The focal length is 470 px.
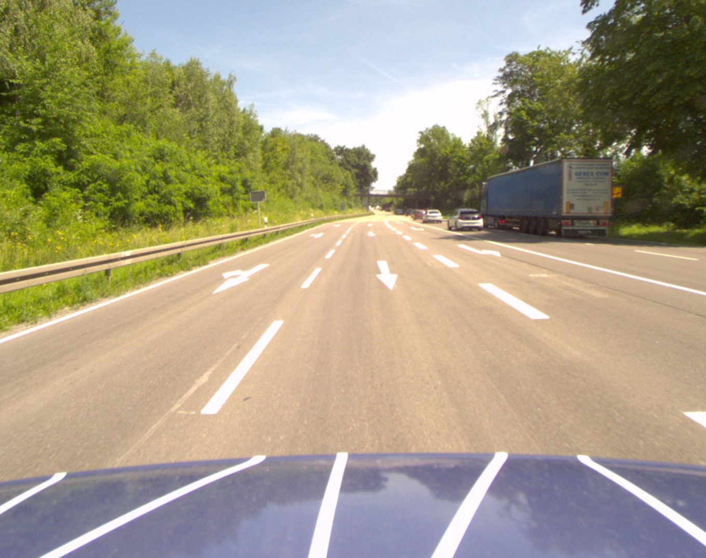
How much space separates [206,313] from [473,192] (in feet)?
233

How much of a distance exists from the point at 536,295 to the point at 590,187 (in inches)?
645

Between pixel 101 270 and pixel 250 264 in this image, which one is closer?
pixel 101 270

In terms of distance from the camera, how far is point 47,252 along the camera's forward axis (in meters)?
12.5

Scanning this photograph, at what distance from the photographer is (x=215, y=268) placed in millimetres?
14543

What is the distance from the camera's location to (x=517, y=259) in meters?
14.8

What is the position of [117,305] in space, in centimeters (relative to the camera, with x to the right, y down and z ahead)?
(-459, 48, 916)

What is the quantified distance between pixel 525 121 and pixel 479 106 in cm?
2701

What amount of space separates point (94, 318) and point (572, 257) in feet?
45.4

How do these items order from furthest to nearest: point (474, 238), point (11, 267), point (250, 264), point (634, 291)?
point (474, 238) > point (250, 264) > point (11, 267) > point (634, 291)

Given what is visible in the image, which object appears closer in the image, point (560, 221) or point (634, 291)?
point (634, 291)

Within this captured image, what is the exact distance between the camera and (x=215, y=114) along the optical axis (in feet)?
137

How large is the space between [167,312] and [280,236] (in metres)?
21.6

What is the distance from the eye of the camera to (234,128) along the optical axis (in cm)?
4469

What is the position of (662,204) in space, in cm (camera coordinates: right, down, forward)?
(1910, -474, 2914)

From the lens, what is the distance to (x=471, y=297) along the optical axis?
897 centimetres

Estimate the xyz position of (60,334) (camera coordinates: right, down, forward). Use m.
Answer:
(-4.35, 0.79, 7.02)

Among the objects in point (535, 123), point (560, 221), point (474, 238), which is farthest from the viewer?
point (535, 123)

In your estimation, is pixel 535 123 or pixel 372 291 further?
pixel 535 123

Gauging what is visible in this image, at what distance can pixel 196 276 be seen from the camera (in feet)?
42.6

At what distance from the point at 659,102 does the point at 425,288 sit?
16406 mm

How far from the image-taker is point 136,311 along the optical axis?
857 centimetres

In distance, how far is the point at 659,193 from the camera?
1179 inches
